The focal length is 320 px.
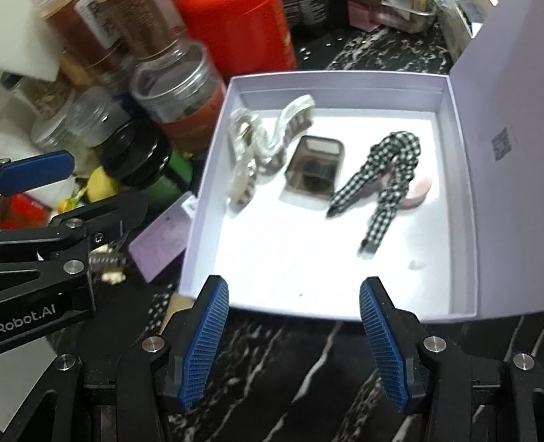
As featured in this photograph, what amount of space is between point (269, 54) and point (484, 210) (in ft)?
0.807

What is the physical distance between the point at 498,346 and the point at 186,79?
355 millimetres

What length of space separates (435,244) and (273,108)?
22.2cm

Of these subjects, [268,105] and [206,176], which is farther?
[268,105]

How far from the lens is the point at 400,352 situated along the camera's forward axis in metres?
0.073

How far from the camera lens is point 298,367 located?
0.807ft

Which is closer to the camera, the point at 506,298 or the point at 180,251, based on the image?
the point at 506,298

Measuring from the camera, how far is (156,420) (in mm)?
54

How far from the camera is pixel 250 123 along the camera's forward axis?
29.4 cm

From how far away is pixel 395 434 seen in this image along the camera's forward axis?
0.205m

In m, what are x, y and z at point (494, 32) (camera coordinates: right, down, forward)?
(0.168, -0.142, 0.163)

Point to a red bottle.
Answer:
(234, 19)

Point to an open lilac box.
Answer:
(336,84)

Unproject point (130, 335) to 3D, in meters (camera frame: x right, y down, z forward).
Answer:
(-0.149, 0.121, 0.292)

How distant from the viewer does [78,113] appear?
0.890 ft

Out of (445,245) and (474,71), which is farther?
(445,245)

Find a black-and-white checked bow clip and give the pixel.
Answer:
(377, 174)

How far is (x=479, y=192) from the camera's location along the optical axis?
0.192 meters

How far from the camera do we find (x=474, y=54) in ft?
0.634

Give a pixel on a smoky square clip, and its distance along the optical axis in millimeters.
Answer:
(312, 167), 265 millimeters

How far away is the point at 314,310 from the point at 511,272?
6.23 inches
